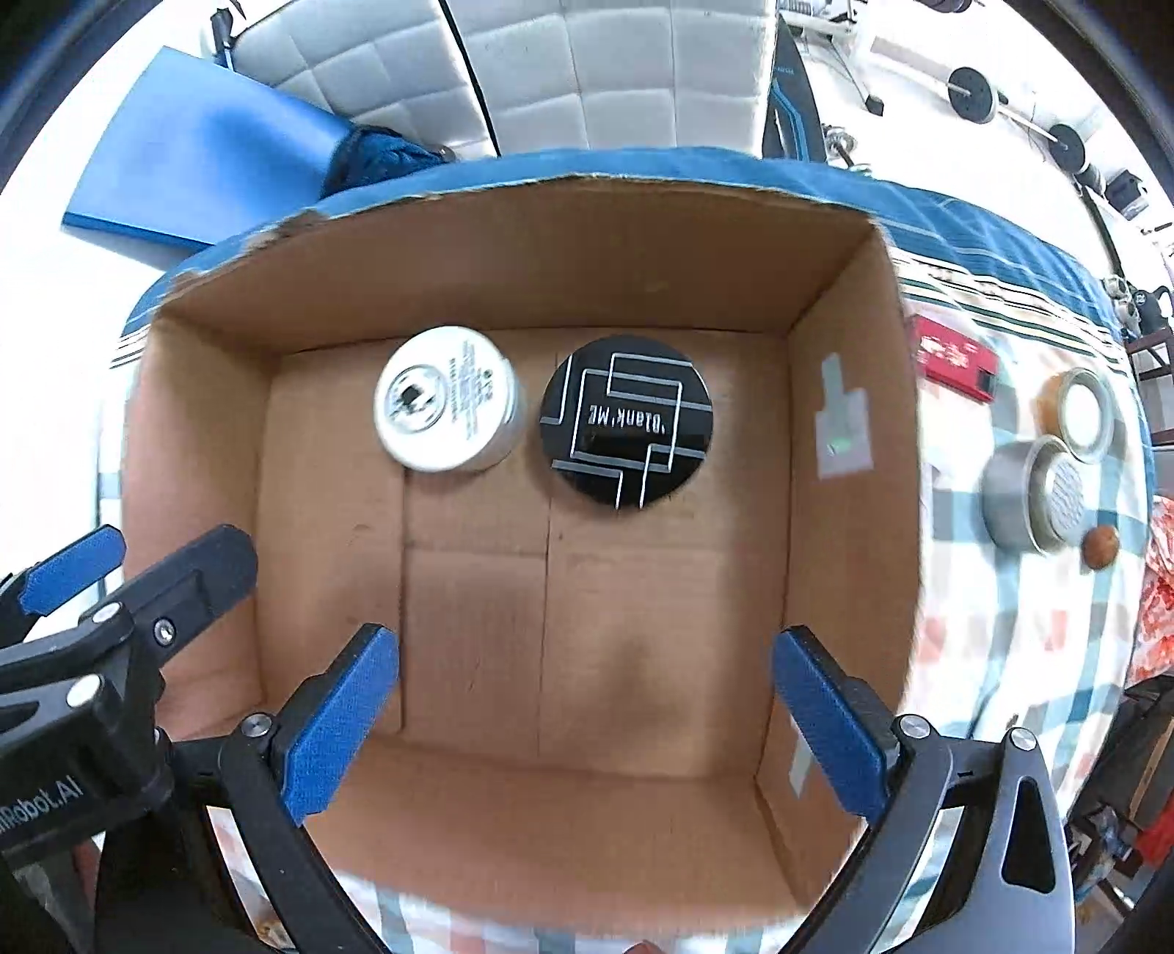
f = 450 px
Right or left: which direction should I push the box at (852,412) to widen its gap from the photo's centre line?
right
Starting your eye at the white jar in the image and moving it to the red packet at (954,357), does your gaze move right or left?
right
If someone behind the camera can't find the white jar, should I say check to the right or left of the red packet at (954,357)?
left
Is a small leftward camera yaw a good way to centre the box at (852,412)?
no
